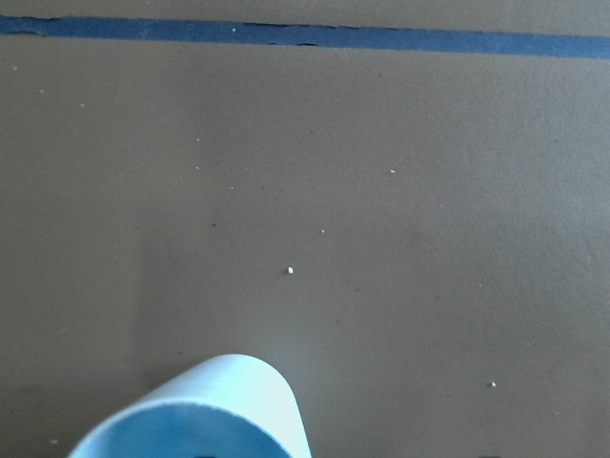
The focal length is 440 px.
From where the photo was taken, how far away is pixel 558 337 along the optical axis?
0.207 meters

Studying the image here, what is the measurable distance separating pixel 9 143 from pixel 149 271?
0.303ft

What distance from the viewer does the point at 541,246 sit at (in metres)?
0.208

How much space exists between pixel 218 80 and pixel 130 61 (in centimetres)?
4.4

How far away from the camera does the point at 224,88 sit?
21.1cm

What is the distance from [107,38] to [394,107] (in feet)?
0.467

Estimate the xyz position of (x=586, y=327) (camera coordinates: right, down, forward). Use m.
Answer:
(0.133, 0.047, 0.207)

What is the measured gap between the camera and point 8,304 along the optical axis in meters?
0.209

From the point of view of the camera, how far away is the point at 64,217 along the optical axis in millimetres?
210

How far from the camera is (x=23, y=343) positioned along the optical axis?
0.683 feet

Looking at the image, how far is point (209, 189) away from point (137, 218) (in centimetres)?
3.7

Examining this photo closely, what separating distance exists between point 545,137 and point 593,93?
0.032 m

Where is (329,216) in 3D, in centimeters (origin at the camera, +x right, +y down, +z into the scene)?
(1.1, -0.5, 20.9)

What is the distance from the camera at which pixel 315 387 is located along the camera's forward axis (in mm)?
206

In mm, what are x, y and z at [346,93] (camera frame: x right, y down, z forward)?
(20, -64, 211)

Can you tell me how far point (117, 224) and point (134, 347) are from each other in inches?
2.31

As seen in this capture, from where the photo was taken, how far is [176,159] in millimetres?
210

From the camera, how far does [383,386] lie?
0.676 ft
